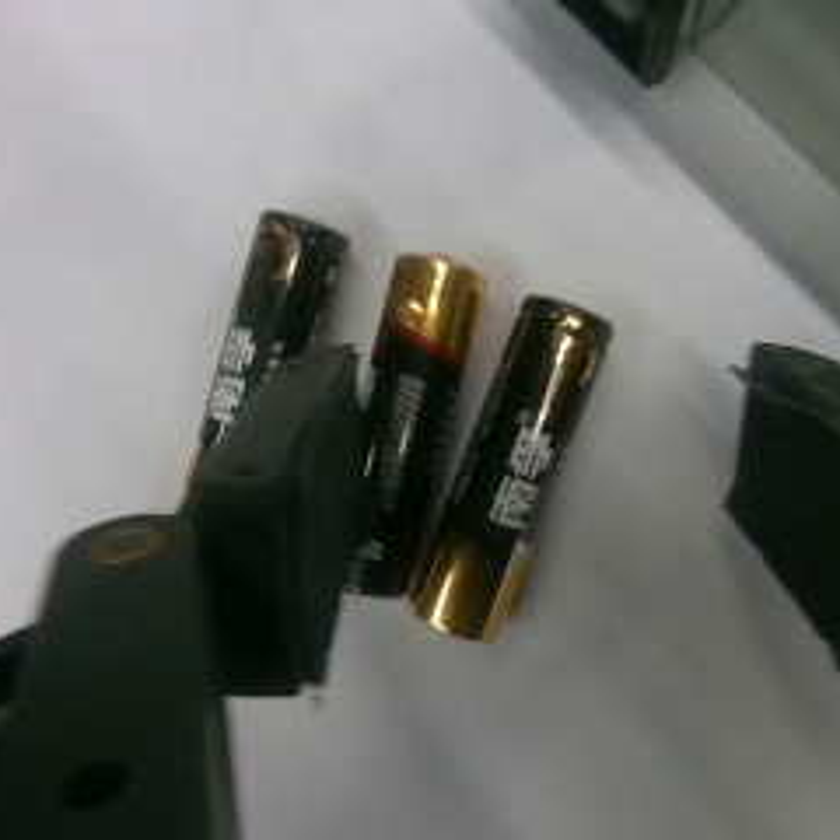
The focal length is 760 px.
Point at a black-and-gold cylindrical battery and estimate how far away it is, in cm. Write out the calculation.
Position in the image: (474, 561)
Edges: (447, 630), (574, 308)
Apparent size = sqrt((574 - 447)^2 + (630 - 308)^2) = 346 px
True size ≈ 4.9 cm
Distance = focal length * true size / apparent size = 760 * 4.9 / 346 = 10.8 cm
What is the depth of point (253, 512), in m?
0.067
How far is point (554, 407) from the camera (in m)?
0.109
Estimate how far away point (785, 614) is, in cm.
11.3
